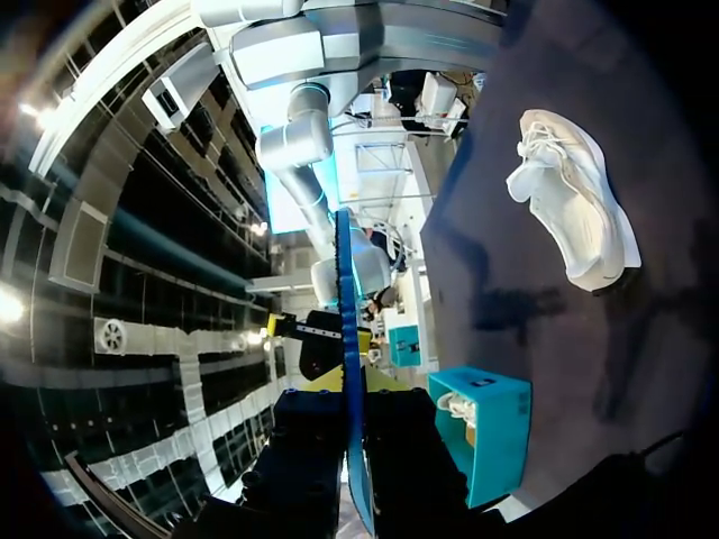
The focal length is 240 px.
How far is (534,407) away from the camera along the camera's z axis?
0.331 meters

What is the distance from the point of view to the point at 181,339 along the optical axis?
11.373ft

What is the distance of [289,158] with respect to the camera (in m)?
0.495

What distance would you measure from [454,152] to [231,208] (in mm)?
5176

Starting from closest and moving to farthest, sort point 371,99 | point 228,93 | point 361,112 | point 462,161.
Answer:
point 462,161 < point 371,99 < point 361,112 < point 228,93

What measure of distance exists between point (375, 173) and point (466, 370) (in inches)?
129.60

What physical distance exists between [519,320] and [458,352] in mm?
388

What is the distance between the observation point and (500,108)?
346 mm

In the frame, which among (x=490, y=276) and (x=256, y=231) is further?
(x=256, y=231)

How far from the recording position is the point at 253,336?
6143 mm

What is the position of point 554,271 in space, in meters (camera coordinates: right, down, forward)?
(0.341, -0.006, 0.307)

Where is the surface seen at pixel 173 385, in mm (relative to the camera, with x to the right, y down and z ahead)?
(-3315, 2002, 2976)

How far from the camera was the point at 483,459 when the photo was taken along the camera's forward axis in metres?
0.318

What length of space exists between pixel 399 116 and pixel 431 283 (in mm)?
2522

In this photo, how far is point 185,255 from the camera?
3571 mm

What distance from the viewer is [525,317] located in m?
0.398

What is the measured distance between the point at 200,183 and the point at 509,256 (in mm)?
5277

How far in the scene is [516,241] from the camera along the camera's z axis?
16.39 inches

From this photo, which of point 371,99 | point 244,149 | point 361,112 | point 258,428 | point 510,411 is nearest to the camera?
point 510,411

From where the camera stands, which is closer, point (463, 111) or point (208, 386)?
point (463, 111)

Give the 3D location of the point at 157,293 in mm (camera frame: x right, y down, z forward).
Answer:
(-3450, 326, 3030)

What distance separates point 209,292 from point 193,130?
3502mm

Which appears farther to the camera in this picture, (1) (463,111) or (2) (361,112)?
(2) (361,112)
